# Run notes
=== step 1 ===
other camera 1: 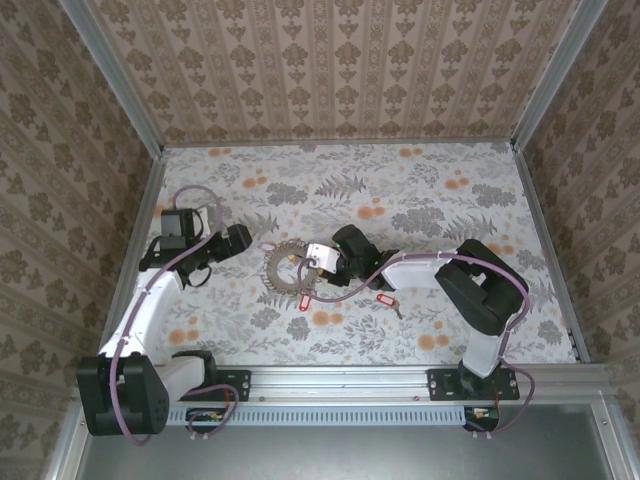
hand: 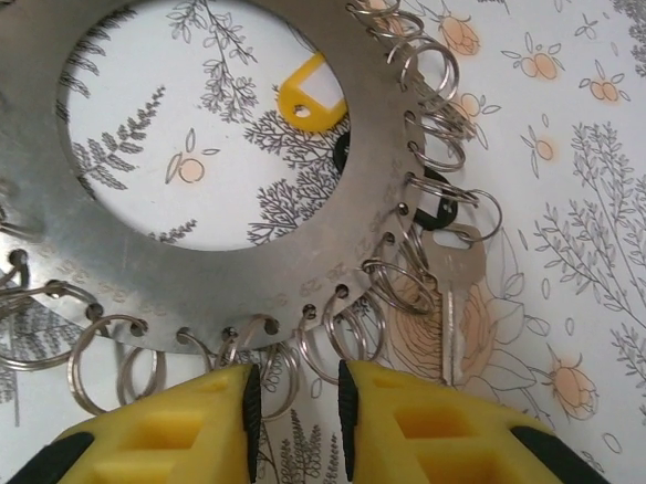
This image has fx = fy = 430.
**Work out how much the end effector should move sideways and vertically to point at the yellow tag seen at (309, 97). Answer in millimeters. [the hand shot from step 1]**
Right 4 mm / up 47 mm

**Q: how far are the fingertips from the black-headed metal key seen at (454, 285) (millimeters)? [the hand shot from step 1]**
Approx. 73 mm

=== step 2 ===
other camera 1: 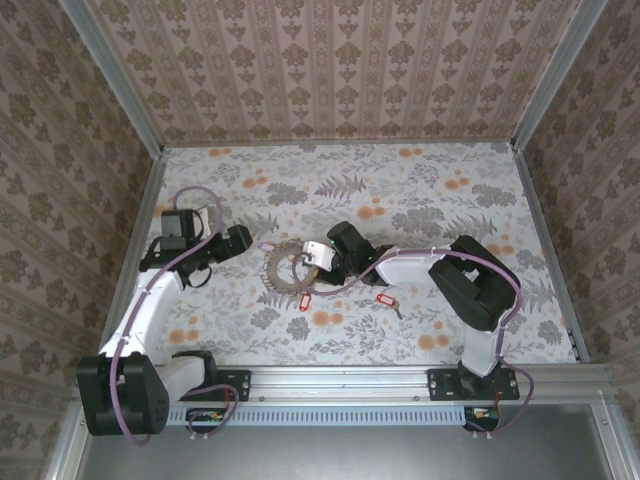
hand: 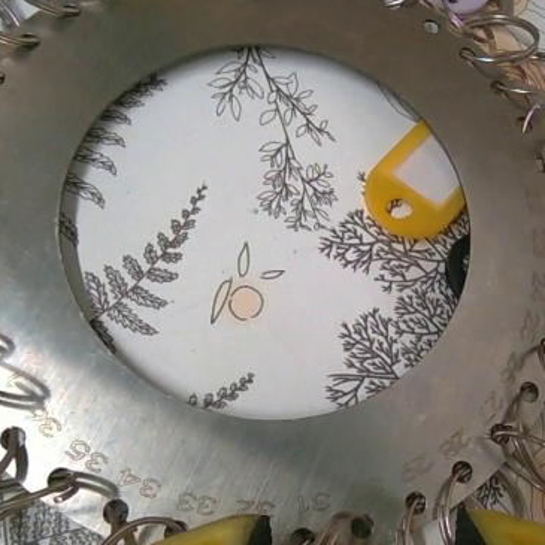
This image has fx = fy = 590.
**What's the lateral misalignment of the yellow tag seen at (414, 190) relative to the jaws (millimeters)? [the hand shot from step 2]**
Right 12 mm

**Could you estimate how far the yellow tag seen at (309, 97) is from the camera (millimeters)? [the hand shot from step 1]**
Approx. 143 mm

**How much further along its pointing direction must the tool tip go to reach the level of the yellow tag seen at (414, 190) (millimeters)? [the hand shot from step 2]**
Approx. 66 mm

